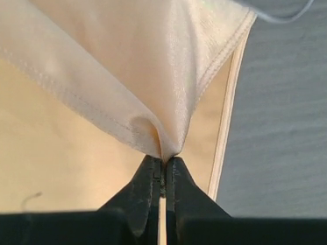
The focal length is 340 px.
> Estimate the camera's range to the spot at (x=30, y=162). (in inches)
Its depth is about 10.4 inches.
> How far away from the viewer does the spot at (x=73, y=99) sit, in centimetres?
17.8 centimetres from the camera.
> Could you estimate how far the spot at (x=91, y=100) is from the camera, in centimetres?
17.3 centimetres.
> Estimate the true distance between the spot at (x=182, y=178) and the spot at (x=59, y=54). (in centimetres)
About 10.5 centimetres, straight-line.
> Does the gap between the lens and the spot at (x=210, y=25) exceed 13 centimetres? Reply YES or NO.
YES
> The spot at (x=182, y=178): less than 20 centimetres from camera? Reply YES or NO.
YES
